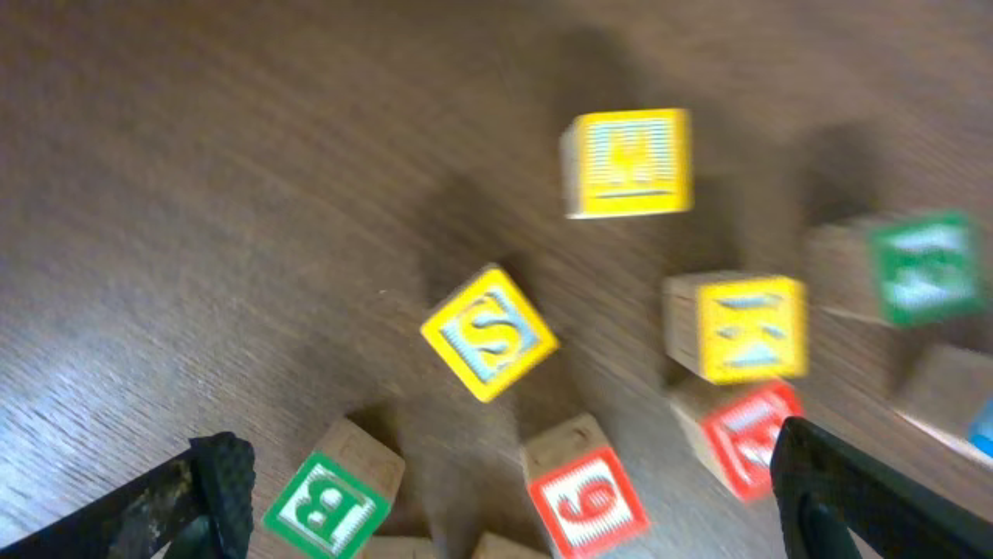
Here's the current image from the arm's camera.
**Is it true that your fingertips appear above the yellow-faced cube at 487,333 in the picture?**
No.

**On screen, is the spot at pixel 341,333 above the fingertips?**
Yes.

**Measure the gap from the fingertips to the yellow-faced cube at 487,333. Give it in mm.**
About 59 mm from the yellow-faced cube at 487,333.

